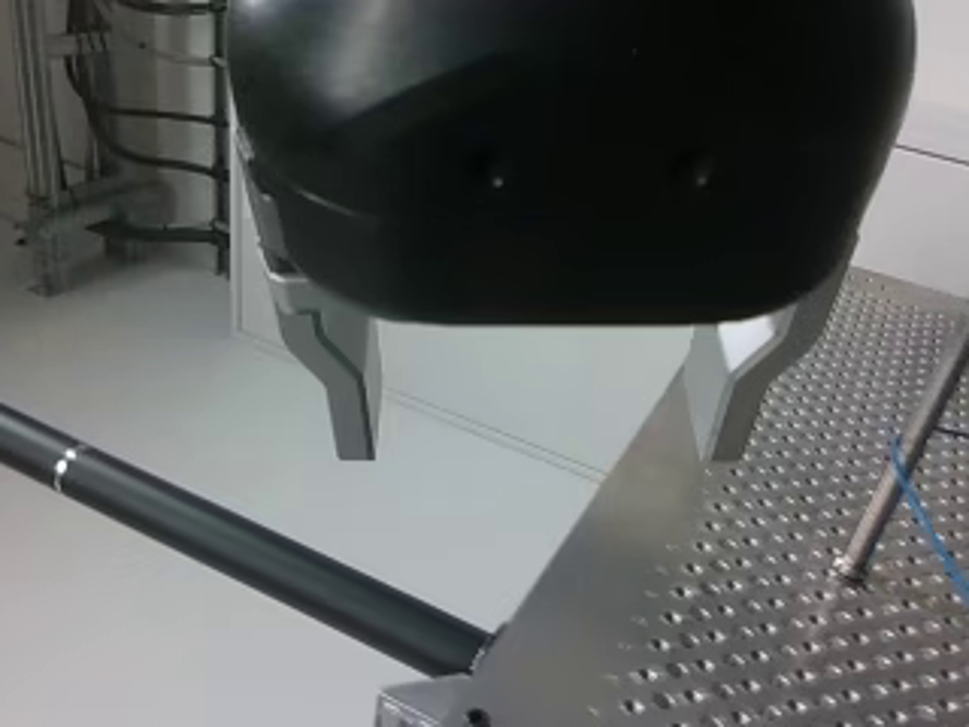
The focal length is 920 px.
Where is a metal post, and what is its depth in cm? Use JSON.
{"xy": [419, 634], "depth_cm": 43.1}
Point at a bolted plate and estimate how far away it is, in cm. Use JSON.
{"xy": [688, 625], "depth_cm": 41.8}
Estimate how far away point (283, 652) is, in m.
1.267
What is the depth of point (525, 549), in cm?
148.2
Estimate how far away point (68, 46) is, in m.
1.827
